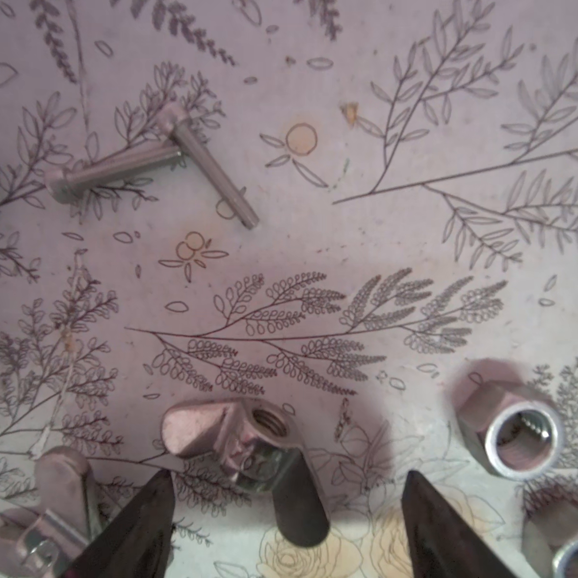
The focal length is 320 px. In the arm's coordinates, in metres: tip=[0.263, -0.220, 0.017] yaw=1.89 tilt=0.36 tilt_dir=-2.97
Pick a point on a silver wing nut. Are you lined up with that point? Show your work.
Silver wing nut: at (240, 440)
Spot straight below the gripper: (293, 482)
Offset right in the image ≈ -0.015 m
Offset up in the image ≈ 0.015 m
Image right, in the arm's axes = (cos(yaw), sin(yaw)) = (cos(1.89), sin(1.89)) = (-0.314, 0.949)
Image up, in the arm's axes = (-sin(yaw), cos(yaw)) = (-0.949, -0.314)
Move = offset right × image right + offset up × image up = -0.015 × (-0.314, 0.949) + 0.015 × (-0.949, -0.314) = (-0.010, -0.019) m
Target = tip + move = (0.263, -0.220) + (-0.010, -0.019) = (0.253, -0.239) m
Distance to move = √((-0.010)² + (-0.019)²) = 0.021 m
Lined up (within 0.02 m)? 0.021 ≥ 0.02, so no
